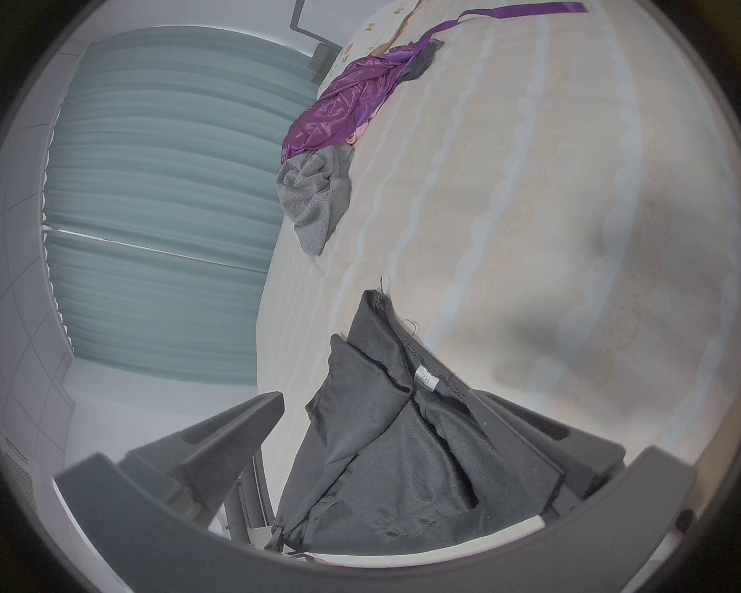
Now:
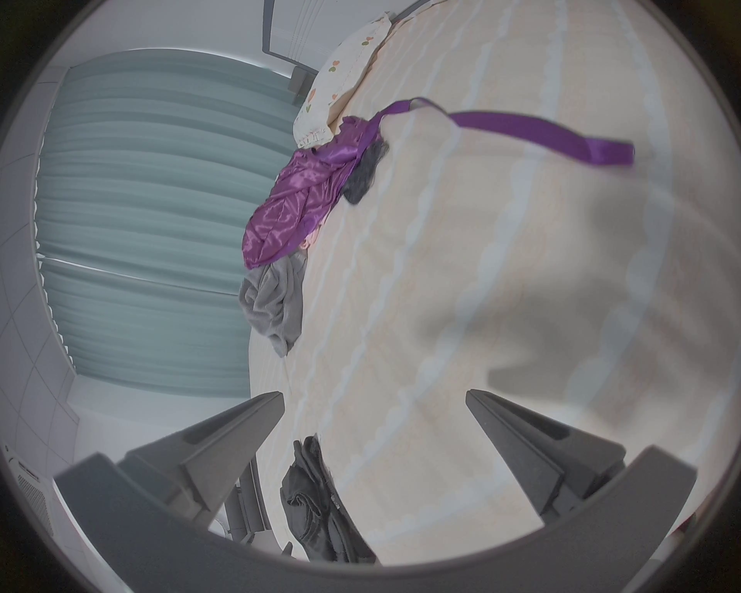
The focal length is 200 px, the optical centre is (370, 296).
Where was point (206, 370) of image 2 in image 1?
[209, 352]
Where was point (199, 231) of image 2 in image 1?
[212, 199]
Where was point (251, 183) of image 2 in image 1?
[267, 154]
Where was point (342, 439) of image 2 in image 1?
[445, 228]
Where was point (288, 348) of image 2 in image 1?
[328, 235]
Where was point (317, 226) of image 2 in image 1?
[367, 119]
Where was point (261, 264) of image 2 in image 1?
[306, 150]
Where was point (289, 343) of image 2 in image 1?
[331, 226]
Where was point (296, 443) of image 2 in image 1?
[335, 337]
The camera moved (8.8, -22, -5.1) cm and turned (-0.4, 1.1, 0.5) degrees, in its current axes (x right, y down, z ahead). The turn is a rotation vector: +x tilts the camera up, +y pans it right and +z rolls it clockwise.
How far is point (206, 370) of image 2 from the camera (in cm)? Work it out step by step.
Match in image 1: (209, 352)
Lens distortion: too large to triangulate
Depth by eye: about 176.1 cm
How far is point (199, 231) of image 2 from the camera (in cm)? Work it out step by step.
Match in image 1: (212, 199)
Lens distortion: too large to triangulate
Depth by eye: about 113.2 cm
